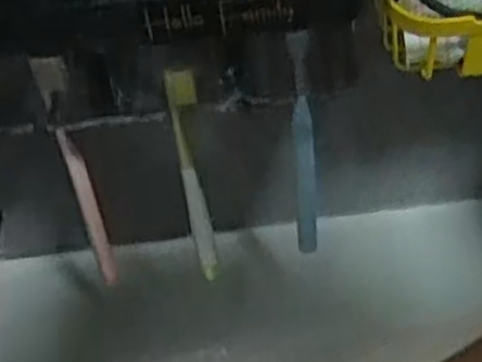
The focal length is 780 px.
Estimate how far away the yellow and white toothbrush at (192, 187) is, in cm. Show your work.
Edges: (178, 69), (208, 280)
Real size across the view ≈ 12.5 cm
Apparent size = √((208 - 178)² + (280 - 69)²) = 213 px
Depth = focal length × real size / apparent size = 780 × 12.5 / 213 = 45.8 cm
